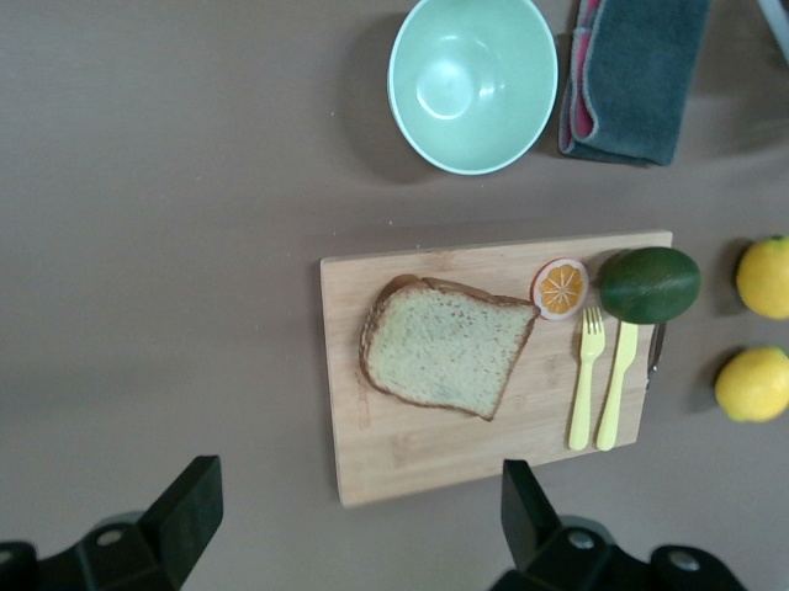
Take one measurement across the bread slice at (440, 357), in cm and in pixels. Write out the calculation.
True span ≈ 11.2 cm
Opposite edges: (429, 406), (459, 283)
Apparent span = √((459 - 429)² + (406 - 283)²) = 127 px
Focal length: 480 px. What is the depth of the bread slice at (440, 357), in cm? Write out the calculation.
Distance = focal length · true span / apparent span = 480 · 11.2 / 127 = 42.3 cm
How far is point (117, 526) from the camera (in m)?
0.112
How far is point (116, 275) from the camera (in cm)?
34.4
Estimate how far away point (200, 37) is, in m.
0.312
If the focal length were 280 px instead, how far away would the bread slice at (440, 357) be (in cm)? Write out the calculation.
Distance = focal length · true span / apparent span = 280 · 11.2 / 127 = 24.7 cm
